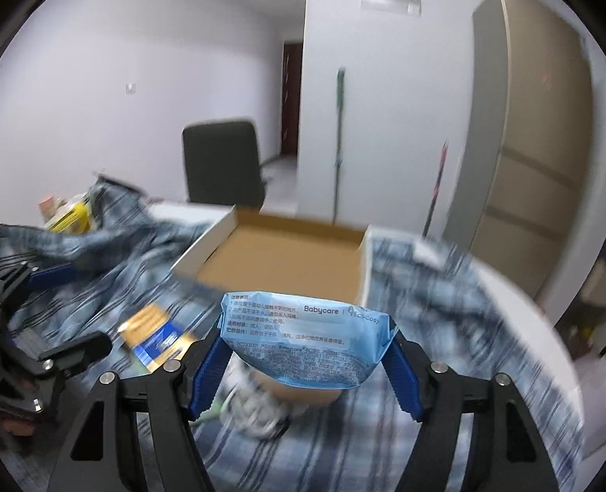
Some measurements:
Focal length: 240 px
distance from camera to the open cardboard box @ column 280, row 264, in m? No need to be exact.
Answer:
0.36 m
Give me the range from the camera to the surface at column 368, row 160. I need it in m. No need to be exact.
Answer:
1.28 m
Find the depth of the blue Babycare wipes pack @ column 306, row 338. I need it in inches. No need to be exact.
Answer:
4 in
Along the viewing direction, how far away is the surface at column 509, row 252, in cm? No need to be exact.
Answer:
76 cm
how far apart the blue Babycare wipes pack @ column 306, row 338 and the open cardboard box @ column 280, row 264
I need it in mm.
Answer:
274 mm
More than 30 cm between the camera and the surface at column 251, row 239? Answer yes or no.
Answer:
Yes
